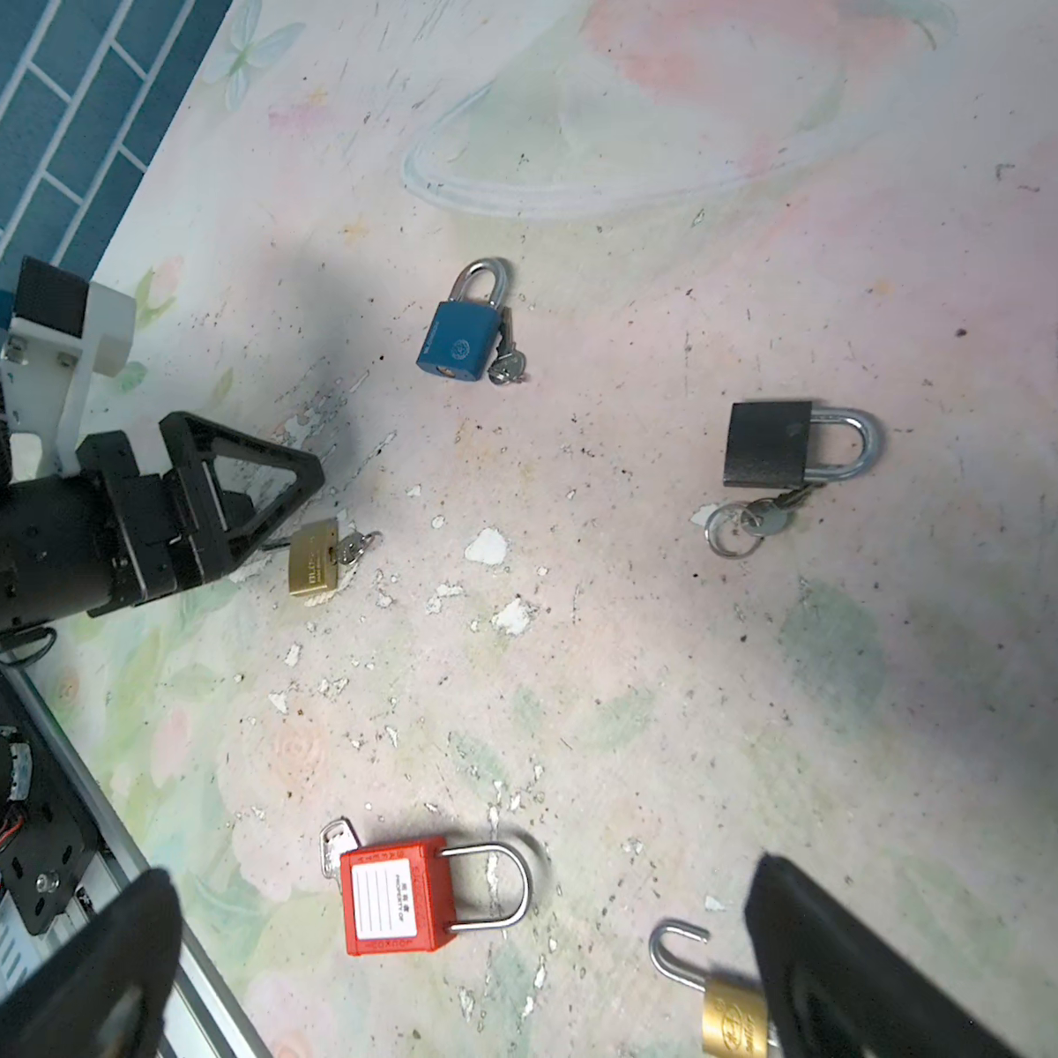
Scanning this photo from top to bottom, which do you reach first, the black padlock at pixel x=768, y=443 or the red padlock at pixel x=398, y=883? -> The black padlock.
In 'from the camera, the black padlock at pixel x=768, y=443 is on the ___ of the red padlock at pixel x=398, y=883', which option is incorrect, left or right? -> Left.
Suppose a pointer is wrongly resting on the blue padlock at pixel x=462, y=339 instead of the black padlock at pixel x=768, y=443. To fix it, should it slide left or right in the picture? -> Right.
